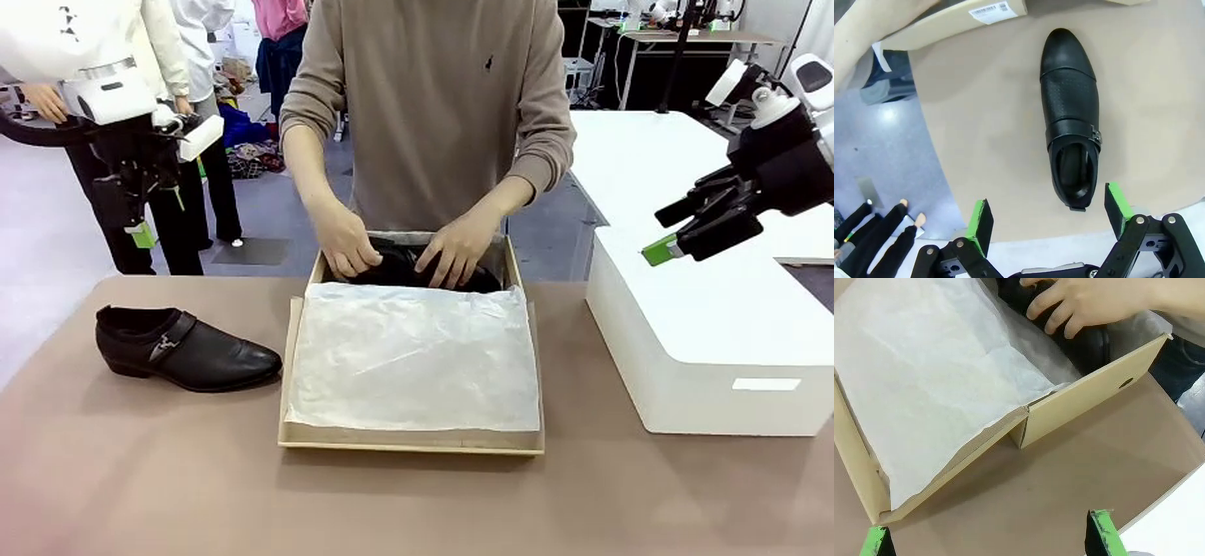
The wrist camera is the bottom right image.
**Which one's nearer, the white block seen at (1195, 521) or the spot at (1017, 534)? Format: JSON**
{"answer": "white block seen at (1195, 521)"}

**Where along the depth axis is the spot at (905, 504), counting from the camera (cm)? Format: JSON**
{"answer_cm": 39.9}

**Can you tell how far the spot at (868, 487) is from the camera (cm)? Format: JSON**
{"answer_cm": 43.1}

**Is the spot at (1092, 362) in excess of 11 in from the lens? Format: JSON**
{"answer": true}

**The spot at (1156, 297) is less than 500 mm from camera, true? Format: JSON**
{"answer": true}

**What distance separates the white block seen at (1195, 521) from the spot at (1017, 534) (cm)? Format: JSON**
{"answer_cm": 19.9}

